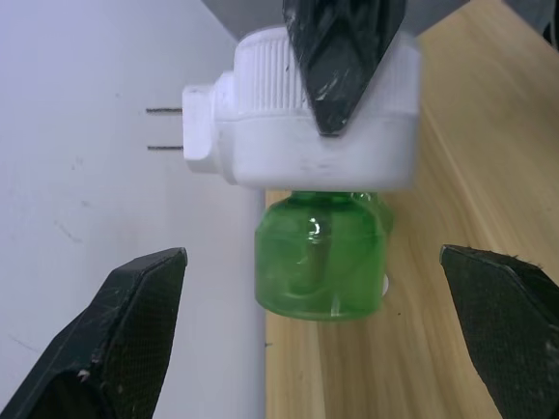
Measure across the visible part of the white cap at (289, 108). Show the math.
Physical size ≈ 6.8 cm
Opposite edges: (182, 103), (417, 114)
Size in the image = sqrt((417 - 182)^2 + (114 - 103)^2) = 235 px
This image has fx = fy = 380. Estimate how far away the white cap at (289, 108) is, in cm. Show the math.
Distance = focal length * physical size / size in the image = 380 * 6.8 / 235 = 11.0 cm
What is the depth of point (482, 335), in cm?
8.2
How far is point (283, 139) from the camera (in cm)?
10.1
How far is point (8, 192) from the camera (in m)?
0.220
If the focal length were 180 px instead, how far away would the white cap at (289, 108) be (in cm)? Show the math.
Distance = focal length * physical size / size in the image = 180 * 6.8 / 235 = 5.2 cm
